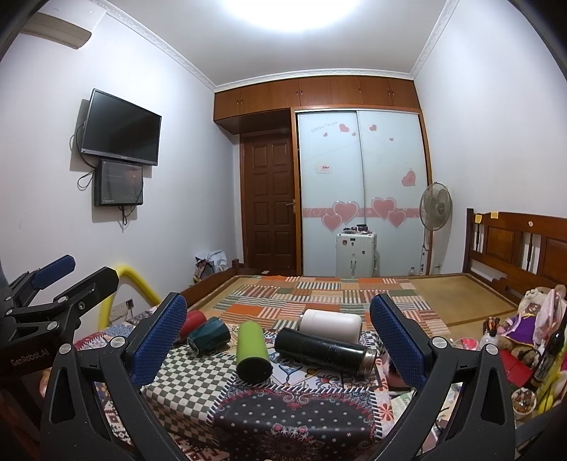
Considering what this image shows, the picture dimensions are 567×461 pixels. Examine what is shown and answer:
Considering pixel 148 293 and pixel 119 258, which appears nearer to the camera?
pixel 119 258

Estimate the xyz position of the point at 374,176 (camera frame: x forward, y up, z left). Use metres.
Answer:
(2.130, 0.630, -1.039)

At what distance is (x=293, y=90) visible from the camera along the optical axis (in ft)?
7.16

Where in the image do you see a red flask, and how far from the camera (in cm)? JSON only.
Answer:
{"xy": [193, 321], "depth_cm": 50.7}

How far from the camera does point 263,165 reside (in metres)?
3.05

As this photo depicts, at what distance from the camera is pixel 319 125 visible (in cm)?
221.4

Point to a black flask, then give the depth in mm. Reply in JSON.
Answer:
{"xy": [324, 349], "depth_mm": 366}

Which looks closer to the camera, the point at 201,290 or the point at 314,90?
the point at 201,290

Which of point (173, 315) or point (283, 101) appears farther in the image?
point (283, 101)

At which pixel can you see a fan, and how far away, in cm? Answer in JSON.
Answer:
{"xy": [436, 209], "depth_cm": 152.5}

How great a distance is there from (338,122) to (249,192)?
5.244ft

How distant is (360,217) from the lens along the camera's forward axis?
2222mm

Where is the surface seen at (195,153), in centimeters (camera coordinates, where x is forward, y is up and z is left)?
(215.4, 89.0, 88.7)

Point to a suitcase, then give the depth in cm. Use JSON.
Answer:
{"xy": [356, 254], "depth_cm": 189.7}

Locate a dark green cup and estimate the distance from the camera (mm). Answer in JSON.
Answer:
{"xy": [209, 335], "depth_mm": 431}

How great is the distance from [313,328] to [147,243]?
1533mm

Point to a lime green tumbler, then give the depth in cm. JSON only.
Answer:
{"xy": [252, 349], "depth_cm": 36.1}

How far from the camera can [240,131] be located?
116.46 inches

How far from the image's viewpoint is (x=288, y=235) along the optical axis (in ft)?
10.04

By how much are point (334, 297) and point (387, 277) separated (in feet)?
1.79

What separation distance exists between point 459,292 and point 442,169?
1.33 meters

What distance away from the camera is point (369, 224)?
219.9 cm

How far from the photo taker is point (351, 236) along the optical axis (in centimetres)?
191.1
